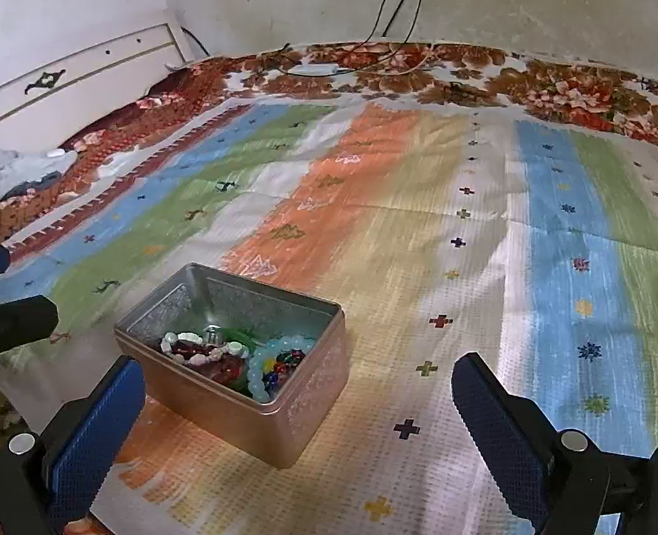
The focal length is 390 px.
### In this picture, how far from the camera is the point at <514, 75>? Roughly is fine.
About 83 centimeters.

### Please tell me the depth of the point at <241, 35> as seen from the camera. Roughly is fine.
About 118 centimeters.

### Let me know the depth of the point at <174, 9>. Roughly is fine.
About 117 centimeters.

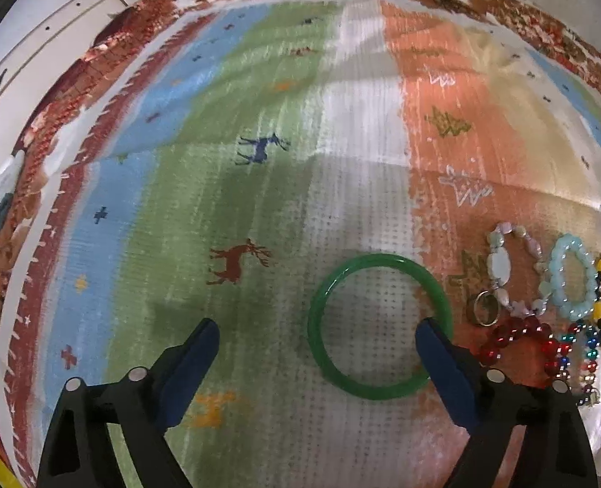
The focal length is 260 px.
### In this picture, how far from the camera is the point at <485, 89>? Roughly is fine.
About 19 centimeters.

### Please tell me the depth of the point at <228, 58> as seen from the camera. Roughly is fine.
About 23 centimeters.

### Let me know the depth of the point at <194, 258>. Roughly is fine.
About 14 centimeters.

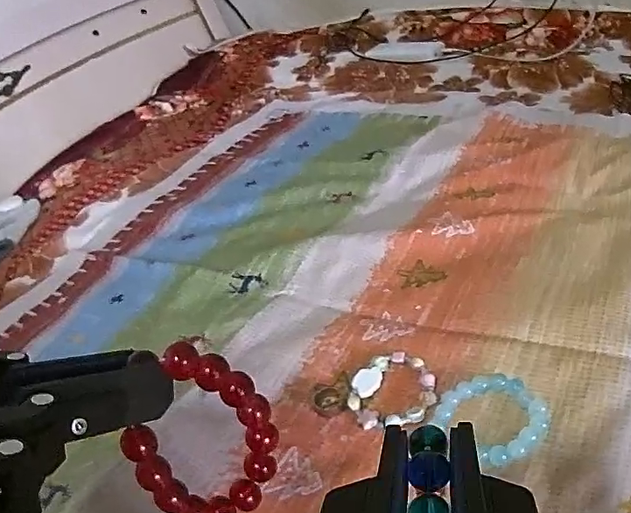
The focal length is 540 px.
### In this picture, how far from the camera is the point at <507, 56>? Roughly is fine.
About 83 centimeters.

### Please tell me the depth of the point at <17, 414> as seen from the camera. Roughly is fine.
About 12 centimeters.

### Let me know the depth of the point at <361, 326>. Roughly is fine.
About 39 centimeters.

